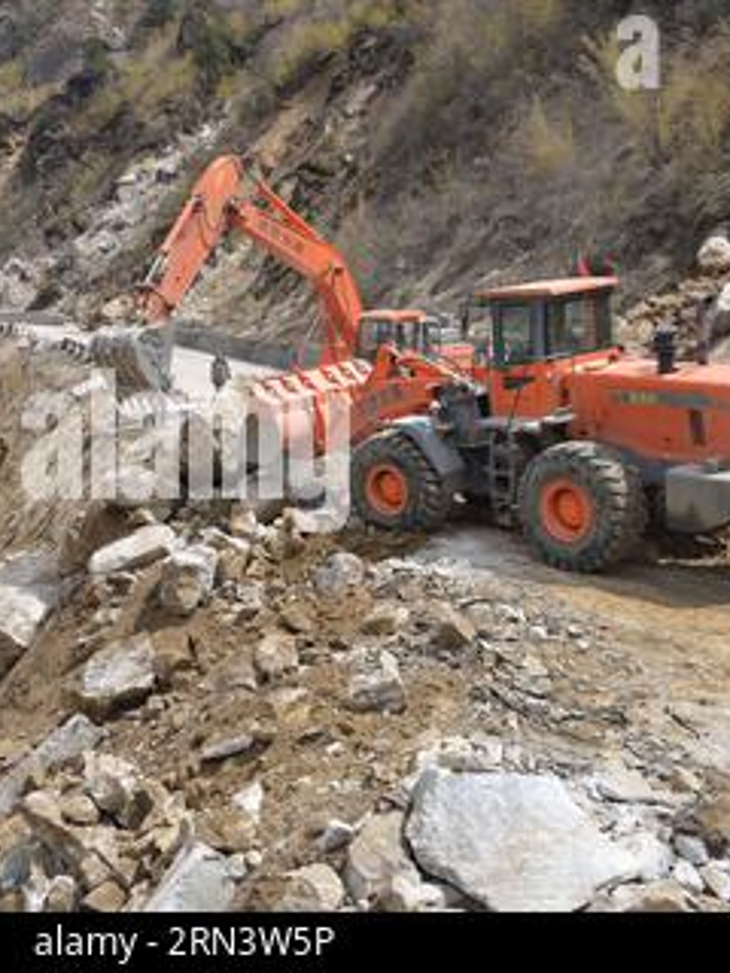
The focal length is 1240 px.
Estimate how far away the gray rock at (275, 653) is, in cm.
757.8
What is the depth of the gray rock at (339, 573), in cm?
857.8
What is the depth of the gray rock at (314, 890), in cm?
537.3
